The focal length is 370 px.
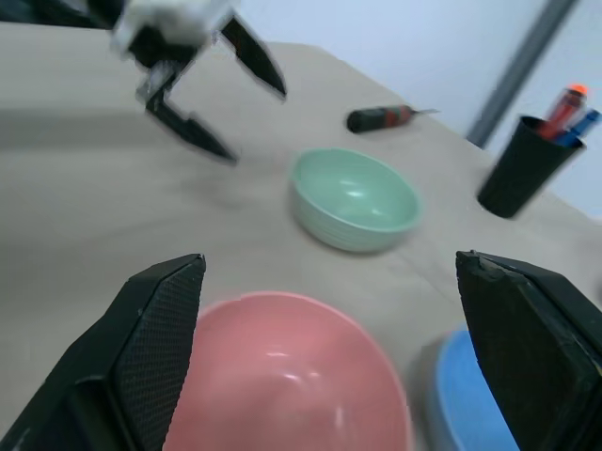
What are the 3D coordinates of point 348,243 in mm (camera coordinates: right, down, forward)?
(48, 17, 344)

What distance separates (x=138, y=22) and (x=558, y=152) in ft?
1.47

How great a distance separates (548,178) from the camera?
1.497ft

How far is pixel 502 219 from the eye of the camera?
19.54 inches

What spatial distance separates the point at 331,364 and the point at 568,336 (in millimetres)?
205

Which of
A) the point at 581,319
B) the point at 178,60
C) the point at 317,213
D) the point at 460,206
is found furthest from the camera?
the point at 460,206

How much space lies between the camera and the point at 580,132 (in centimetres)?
42.5

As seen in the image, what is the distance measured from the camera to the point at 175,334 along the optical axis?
0.259 ft

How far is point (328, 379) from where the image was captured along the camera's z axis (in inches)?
9.83

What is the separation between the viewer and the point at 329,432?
0.23 meters

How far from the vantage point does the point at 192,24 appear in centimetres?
22.2

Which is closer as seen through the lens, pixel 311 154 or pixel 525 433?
pixel 525 433

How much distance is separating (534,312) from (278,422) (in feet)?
0.66

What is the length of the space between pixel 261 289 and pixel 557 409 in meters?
0.25

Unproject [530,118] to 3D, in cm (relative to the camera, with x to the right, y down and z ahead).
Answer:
(29.7, -13.5, 46.4)

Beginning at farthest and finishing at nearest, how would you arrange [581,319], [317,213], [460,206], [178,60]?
[460,206] > [317,213] > [178,60] > [581,319]

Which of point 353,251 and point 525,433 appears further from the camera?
point 353,251

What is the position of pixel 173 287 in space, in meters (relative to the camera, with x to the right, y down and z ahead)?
(-0.026, 0.013, 0.079)

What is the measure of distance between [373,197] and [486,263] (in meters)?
0.33

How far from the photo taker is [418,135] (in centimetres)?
63.8

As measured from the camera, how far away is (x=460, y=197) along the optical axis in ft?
1.67

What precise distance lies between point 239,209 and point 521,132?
35.0 cm

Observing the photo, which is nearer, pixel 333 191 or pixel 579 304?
pixel 579 304
